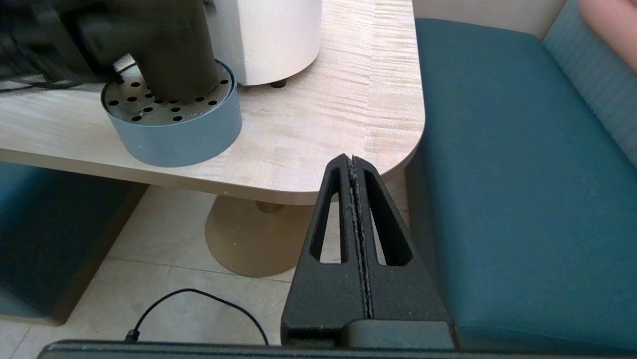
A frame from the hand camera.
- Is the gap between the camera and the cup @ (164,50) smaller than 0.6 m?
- Yes.
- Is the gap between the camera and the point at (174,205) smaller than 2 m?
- Yes.
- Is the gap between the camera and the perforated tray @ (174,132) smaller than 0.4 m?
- Yes.
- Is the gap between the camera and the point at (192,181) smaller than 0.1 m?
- No.
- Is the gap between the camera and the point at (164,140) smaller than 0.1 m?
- No.
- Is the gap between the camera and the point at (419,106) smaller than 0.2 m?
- No.
